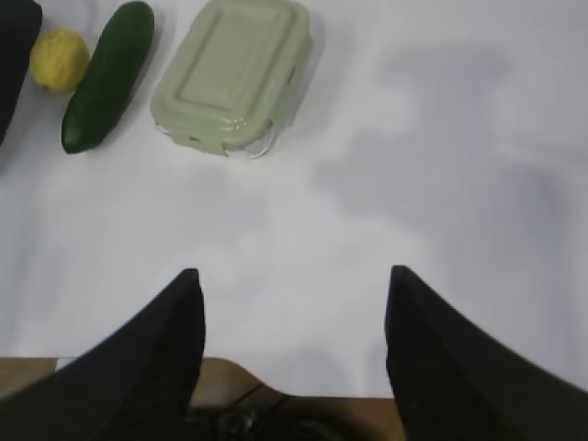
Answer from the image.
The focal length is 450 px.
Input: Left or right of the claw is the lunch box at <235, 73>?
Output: Left
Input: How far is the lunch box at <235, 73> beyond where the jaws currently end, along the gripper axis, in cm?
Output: 26.5 centimetres
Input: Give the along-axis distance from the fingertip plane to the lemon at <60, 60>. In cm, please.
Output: 35.3 centimetres
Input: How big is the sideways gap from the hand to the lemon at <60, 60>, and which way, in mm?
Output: Left by 212 millimetres
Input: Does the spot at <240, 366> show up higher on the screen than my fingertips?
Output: No
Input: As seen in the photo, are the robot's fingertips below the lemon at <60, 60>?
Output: Yes
